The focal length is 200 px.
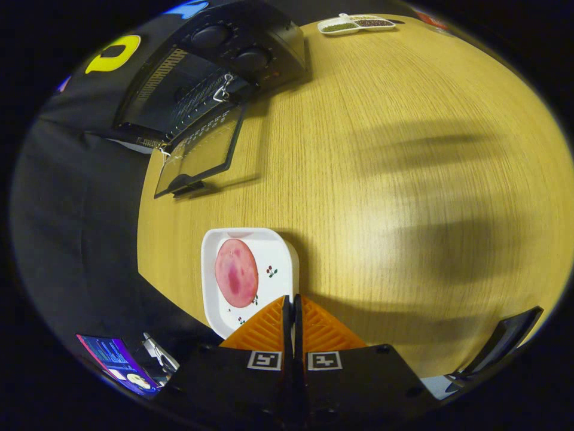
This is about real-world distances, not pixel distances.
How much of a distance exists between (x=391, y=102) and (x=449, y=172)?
0.307ft

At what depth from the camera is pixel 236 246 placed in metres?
0.204

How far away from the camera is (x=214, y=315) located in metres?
0.205

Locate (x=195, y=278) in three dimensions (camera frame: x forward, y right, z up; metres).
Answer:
(0.280, -0.151, -0.116)

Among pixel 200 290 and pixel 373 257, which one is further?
pixel 200 290

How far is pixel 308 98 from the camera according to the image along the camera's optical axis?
7.50 inches

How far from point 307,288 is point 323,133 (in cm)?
17.1

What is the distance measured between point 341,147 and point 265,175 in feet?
0.295

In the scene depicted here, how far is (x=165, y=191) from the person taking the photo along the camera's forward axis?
0.271 metres

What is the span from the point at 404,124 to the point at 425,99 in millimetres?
45

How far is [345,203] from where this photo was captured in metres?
0.157

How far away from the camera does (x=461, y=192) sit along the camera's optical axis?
3.94 inches

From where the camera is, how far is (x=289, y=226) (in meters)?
0.187

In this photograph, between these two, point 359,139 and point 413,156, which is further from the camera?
point 359,139

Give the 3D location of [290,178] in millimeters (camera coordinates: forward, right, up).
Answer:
(194, 3, 42)

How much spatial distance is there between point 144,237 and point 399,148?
70.6cm

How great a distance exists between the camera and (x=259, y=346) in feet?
0.247

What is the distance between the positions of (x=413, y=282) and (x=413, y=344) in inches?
2.61

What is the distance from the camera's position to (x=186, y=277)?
301mm

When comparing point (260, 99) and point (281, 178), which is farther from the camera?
point (260, 99)

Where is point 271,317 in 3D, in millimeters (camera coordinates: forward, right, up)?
(107, -11, -73)

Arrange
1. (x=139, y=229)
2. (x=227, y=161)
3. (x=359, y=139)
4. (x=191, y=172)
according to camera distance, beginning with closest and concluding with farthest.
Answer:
(x=359, y=139)
(x=227, y=161)
(x=191, y=172)
(x=139, y=229)

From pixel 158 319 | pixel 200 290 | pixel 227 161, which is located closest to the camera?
pixel 227 161
